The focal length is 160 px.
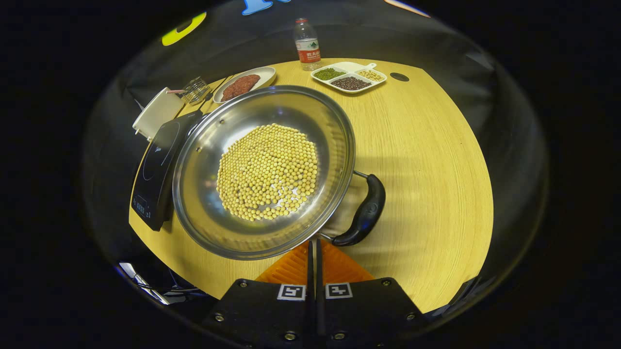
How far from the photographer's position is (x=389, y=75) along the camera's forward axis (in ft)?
0.984

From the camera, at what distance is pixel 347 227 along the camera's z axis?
186 millimetres

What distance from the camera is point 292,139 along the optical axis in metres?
0.230

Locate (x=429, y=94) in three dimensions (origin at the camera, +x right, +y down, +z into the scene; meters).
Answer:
(0.304, -0.247, 0.255)

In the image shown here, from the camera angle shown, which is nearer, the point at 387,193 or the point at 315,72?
the point at 387,193

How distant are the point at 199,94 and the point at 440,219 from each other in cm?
79.8

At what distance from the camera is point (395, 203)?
0.187 metres

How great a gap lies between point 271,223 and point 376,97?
1.101 feet

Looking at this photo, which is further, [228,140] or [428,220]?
[228,140]

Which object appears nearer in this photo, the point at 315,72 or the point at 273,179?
the point at 273,179

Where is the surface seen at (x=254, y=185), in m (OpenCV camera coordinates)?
(-0.081, 0.012, 0.214)

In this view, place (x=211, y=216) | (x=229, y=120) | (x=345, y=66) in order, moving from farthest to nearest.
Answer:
1. (x=345, y=66)
2. (x=229, y=120)
3. (x=211, y=216)

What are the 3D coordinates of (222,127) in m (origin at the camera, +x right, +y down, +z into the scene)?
(-0.161, -0.105, 0.236)

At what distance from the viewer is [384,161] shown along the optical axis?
0.704 ft

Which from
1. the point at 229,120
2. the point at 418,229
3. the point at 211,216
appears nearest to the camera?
the point at 418,229

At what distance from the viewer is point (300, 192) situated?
20.0cm

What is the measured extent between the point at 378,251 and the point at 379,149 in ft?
0.556

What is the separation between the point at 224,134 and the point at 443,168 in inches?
15.32

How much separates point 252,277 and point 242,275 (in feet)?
0.059

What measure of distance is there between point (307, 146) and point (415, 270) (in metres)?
0.259

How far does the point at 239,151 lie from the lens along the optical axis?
0.785 feet

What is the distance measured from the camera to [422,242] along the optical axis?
0.156 m

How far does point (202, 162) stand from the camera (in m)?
0.227
